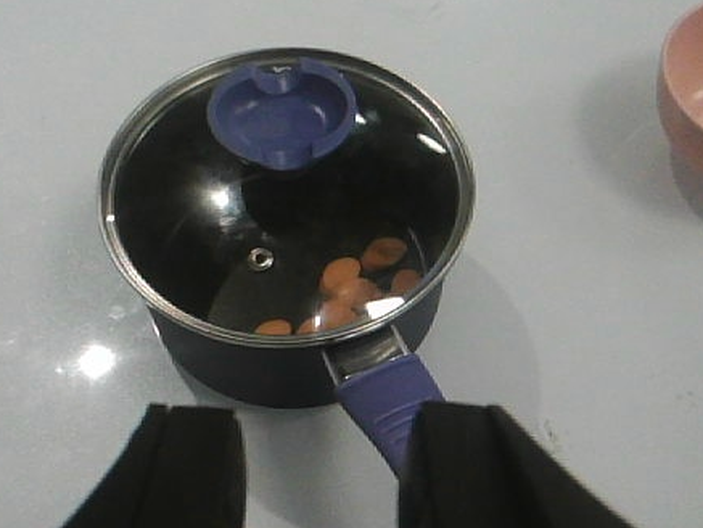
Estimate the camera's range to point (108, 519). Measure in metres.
0.09 metres

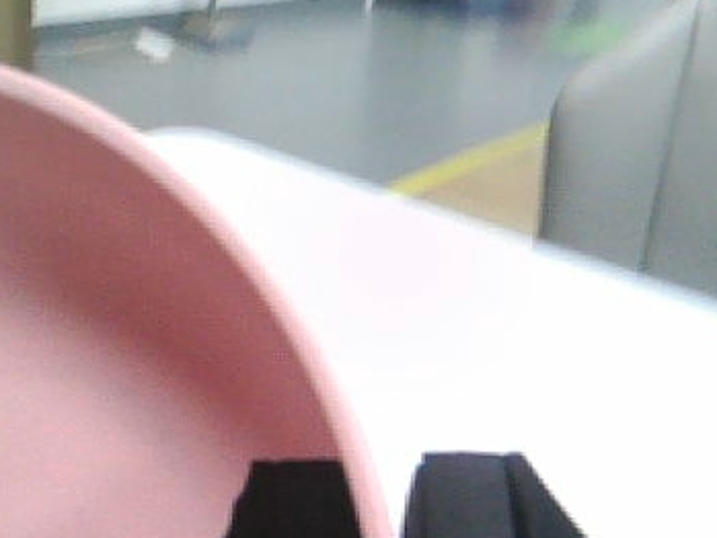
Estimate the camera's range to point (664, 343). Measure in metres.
0.61 metres

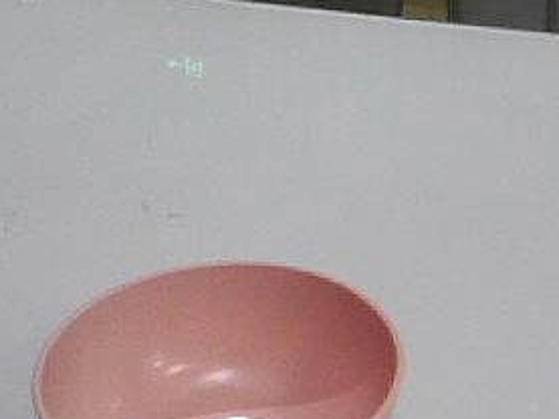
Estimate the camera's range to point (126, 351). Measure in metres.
0.40 metres

